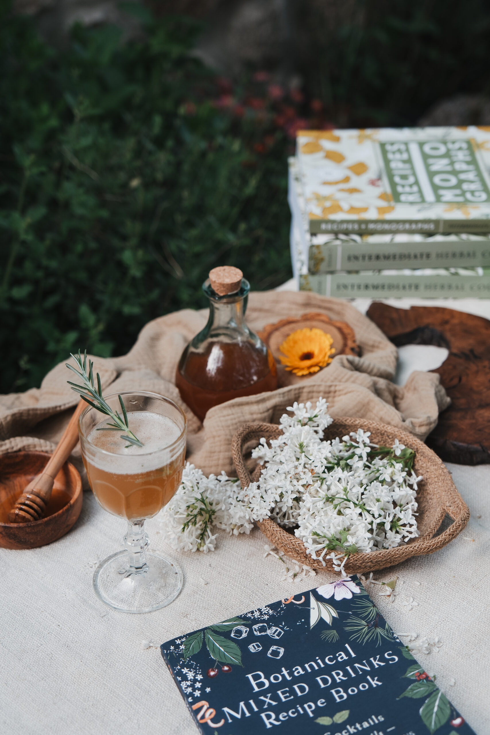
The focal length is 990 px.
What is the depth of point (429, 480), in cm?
81.0
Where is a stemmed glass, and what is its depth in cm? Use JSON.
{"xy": [136, 495], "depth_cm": 72.2}
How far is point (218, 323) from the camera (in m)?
0.890
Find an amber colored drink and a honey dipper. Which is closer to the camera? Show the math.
Amber colored drink: at (142, 466), depth: about 71.0 cm
Honey dipper: at (46, 478), depth: about 81.3 cm
Compare the depths: 71.0 < 81.3
Answer: amber colored drink
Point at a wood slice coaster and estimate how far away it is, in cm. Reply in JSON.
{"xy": [309, 323], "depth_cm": 101.3}
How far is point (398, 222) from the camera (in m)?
1.094
